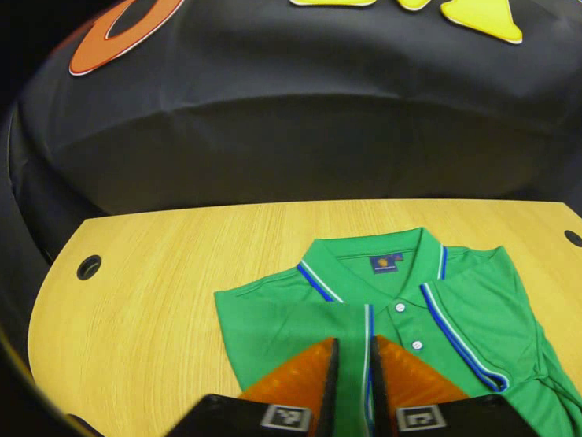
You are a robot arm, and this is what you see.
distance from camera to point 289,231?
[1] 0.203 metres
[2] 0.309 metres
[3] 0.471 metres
[2] 0.309 metres
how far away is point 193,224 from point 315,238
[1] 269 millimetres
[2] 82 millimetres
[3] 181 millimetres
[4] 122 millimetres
[3] 181 millimetres
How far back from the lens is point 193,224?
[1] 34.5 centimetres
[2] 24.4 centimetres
[1] 34.5 centimetres
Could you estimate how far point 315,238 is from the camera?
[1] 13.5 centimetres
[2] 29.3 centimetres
[2] 29.3 centimetres
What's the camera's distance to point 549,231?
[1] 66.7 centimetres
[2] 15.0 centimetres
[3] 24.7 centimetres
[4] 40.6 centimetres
[3] 24.7 centimetres
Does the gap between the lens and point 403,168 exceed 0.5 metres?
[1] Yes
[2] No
[2] No
